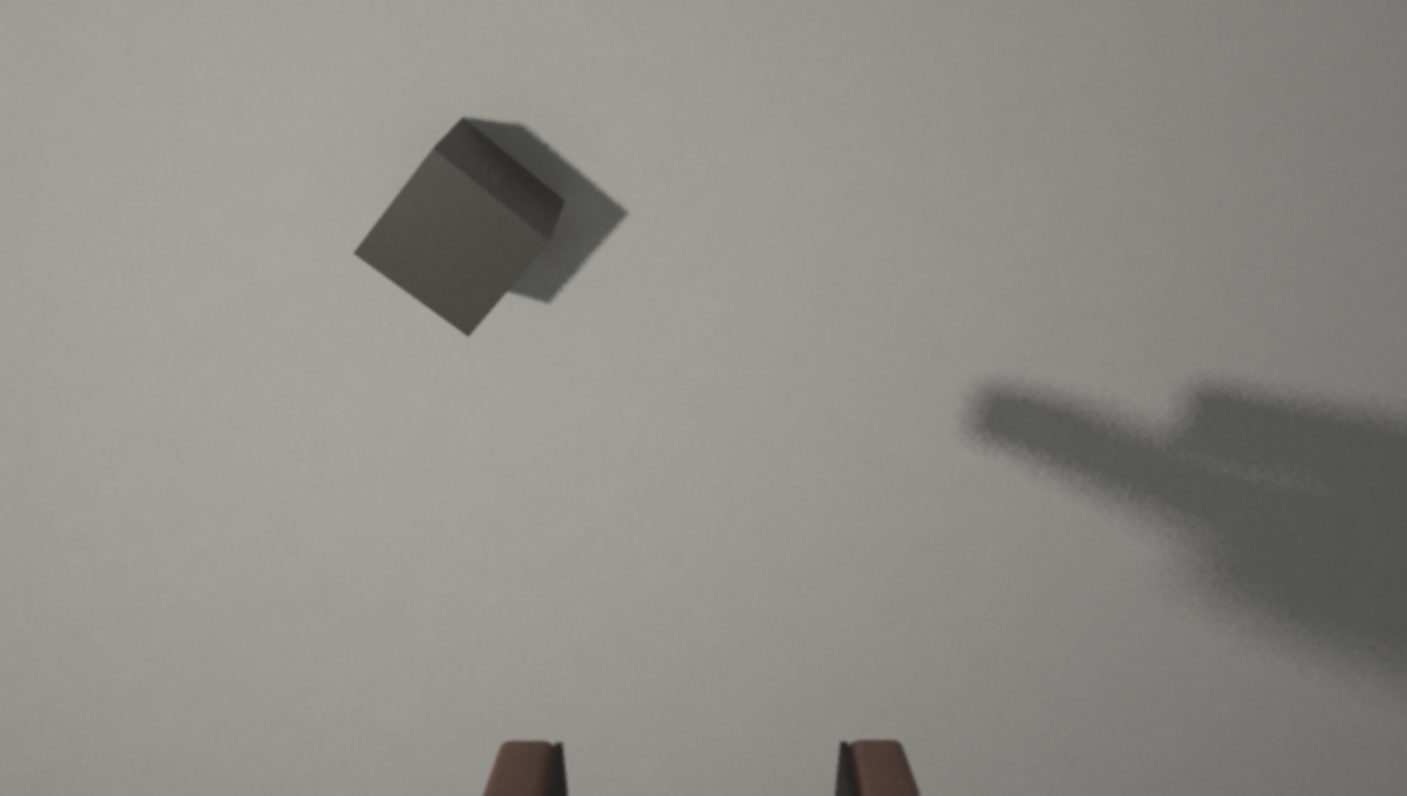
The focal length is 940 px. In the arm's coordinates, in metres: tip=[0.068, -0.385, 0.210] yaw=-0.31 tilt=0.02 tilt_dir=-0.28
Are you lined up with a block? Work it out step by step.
Block: at (463, 228)
Spot straight below the gripper: (689, 308)
Error right in the picture: about -0.055 m
Error up in the picture: about 0.036 m
Picture right, in the arm's axes = (cos(yaw), sin(yaw)) = (cos(-0.31), sin(-0.31)) = (0.952, -0.305)
Picture up, in the arm's axes = (-sin(yaw), cos(yaw)) = (0.305, 0.952)
Move = error right * picture right + error up * picture up = -0.055 * (0.952, -0.305) + 0.036 * (0.305, 0.952) = (-0.041, 0.051) m
Goal = tip + move = (0.068, -0.385) + (-0.041, 0.051) = (0.027, -0.334) m
Length of the move = sqrt((-0.041)^2 + 0.051^2) = 0.065 m
Lined up (within 0.02 m)? 0.065 >= 0.02, so no
